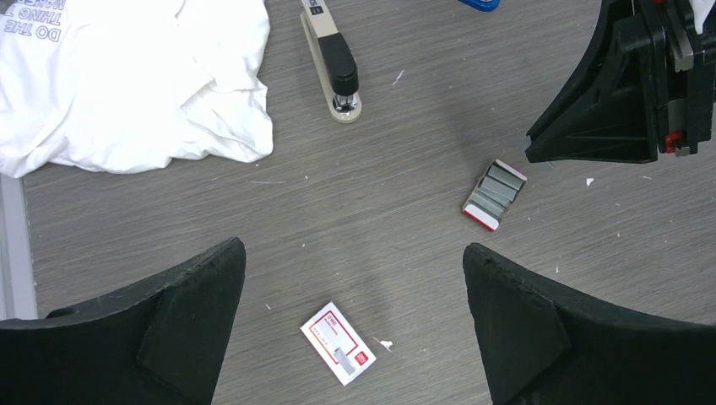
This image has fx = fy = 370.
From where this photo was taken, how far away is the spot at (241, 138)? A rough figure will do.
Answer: 0.38 m
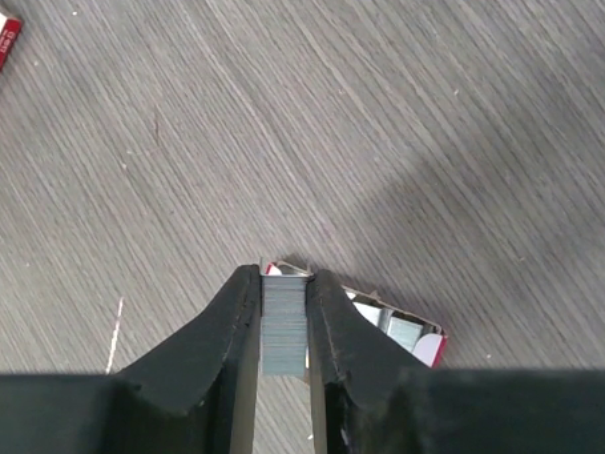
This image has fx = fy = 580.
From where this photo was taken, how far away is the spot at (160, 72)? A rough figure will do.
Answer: 0.24 m
